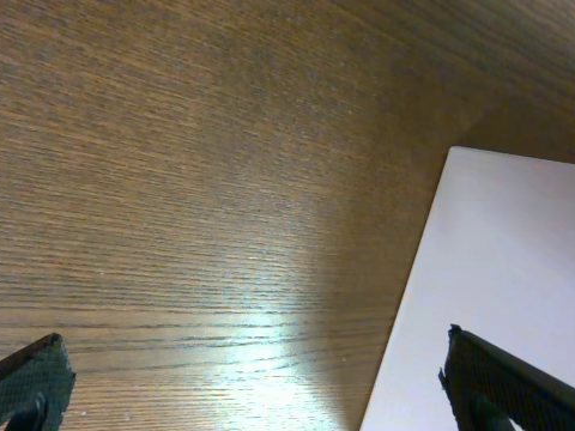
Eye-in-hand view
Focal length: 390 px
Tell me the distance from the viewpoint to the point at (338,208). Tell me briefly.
Roughly 18.8 cm from the viewpoint.
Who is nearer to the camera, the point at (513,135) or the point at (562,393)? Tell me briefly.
The point at (562,393), it seems.
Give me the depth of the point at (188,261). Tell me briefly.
16.2 cm, roughly.
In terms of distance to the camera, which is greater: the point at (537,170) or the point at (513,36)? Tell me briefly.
the point at (513,36)
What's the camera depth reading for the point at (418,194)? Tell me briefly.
Approximately 20.8 cm.
